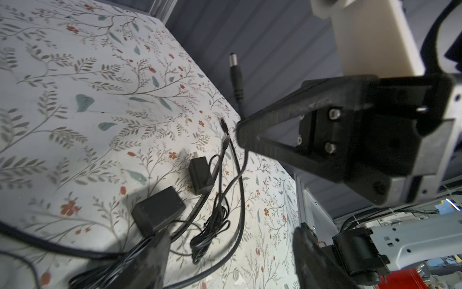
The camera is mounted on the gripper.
Across, is the power adapter @ (156, 211) bigger than 60mm?
A. No B. Yes
A.
